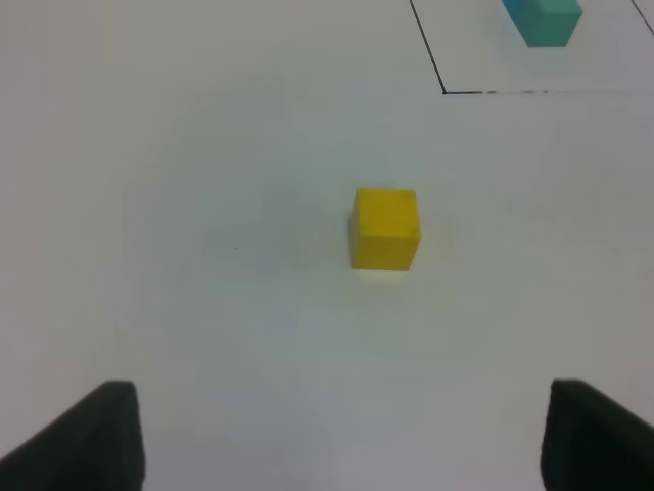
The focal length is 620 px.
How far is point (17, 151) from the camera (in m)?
0.46
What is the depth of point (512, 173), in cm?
49.2
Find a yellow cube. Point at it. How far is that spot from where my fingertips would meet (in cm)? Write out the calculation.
Where the fingertips would meet: pixel (349, 400), depth ≈ 12.4 cm
Yellow cube: pixel (385, 228), depth ≈ 38.7 cm
Ahead = object depth - fingertip depth = 38.7 - 12.4 = 26.3 cm
Right of the fingertips ≈ 3.0 cm
Down from the fingertips ≈ -4.3 cm
Straight-line distance = √(ahead² + right² + down²) = √(26.3² + 3.0² + (-4.3)²) = 26.8 cm
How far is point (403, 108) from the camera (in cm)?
52.8
